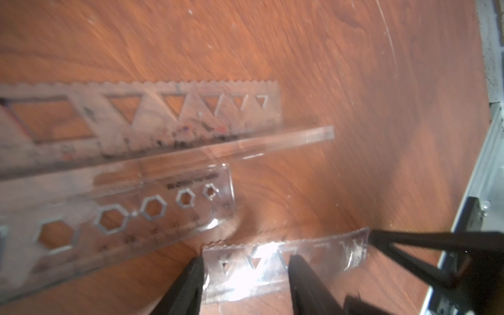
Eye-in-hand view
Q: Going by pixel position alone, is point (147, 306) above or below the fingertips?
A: below
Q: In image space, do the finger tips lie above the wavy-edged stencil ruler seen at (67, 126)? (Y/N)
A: N
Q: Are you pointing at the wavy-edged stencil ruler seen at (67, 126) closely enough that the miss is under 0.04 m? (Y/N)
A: N
